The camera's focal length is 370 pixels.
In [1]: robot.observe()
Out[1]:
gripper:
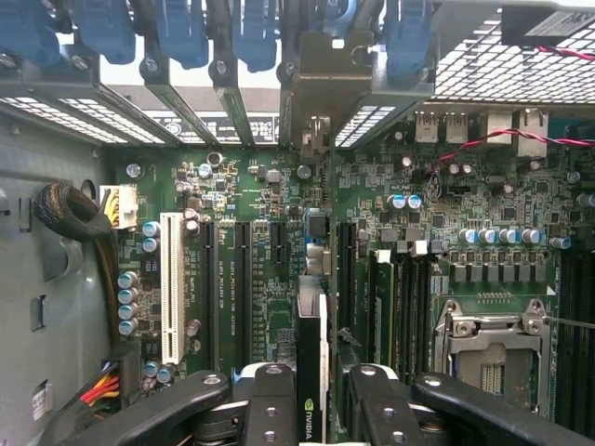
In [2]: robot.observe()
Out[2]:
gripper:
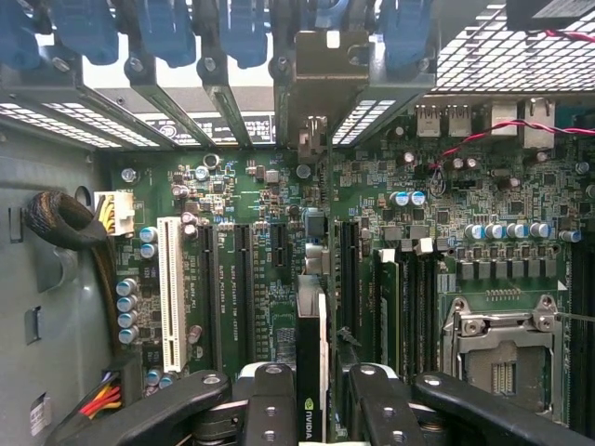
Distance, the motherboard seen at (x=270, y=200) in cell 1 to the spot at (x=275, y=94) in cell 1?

10.3cm

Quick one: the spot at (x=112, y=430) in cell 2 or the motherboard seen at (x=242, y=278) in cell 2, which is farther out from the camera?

the motherboard seen at (x=242, y=278) in cell 2

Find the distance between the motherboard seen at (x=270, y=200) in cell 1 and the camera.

22.0cm

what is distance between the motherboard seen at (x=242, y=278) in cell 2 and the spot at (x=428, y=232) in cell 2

11.3cm

